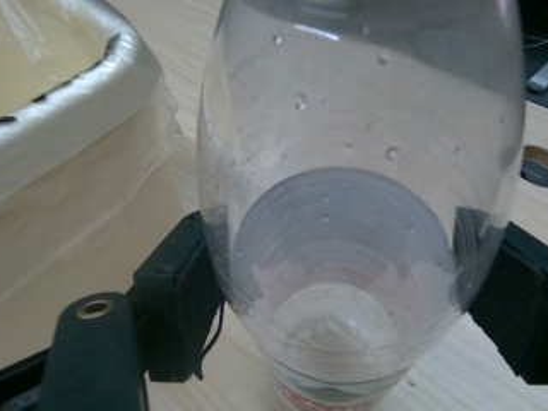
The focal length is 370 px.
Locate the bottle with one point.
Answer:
(357, 172)

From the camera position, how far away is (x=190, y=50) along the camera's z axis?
1.357ft

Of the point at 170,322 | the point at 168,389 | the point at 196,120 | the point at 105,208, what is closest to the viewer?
the point at 170,322

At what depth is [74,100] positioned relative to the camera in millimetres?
117

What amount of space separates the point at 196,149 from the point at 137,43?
0.601ft

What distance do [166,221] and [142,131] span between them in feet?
0.191

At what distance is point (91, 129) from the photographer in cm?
12.4

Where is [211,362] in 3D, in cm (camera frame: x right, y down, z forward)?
(-3.4, 8.7, 20.9)

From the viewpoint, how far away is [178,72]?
387 millimetres

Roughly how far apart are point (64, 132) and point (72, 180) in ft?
0.061

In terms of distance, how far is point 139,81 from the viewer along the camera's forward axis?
5.18 inches

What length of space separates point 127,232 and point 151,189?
0.071 feet

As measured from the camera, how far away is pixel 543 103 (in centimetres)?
123.5

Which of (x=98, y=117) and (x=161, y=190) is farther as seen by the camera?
(x=161, y=190)

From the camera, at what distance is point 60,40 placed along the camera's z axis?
0.591ft

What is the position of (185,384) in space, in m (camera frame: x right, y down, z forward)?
(-0.047, 0.096, 0.203)

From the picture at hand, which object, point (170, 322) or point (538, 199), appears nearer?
point (170, 322)

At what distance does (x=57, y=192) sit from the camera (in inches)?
5.04
